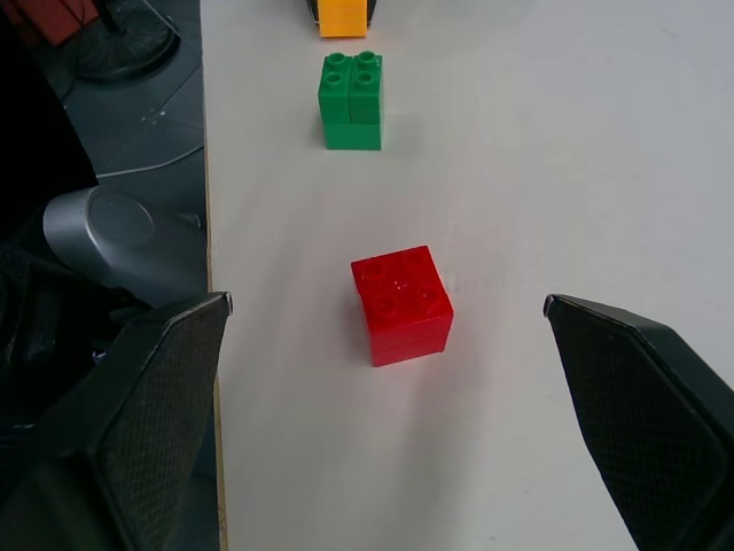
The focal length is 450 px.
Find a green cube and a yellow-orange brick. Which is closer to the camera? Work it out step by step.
Green cube: pixel (337, 63), depth ≈ 22.3 cm
Yellow-orange brick: pixel (342, 17), depth ≈ 28.8 cm
Depths: 22.3 < 28.8
Answer: green cube
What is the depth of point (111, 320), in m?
0.360
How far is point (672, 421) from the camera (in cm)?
6.3
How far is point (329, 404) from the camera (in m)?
0.181
